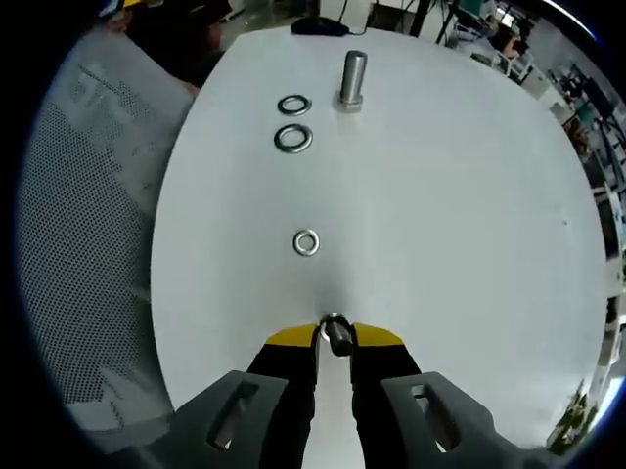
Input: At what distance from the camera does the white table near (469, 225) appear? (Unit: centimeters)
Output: 16.0 centimeters
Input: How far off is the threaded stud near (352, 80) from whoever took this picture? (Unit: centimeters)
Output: 15.2 centimeters
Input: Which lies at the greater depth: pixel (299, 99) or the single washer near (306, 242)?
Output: pixel (299, 99)
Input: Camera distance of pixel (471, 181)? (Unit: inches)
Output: 6.9 inches
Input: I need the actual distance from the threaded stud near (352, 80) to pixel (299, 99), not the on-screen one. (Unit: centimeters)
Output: 6.6 centimeters
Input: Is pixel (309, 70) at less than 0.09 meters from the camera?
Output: no
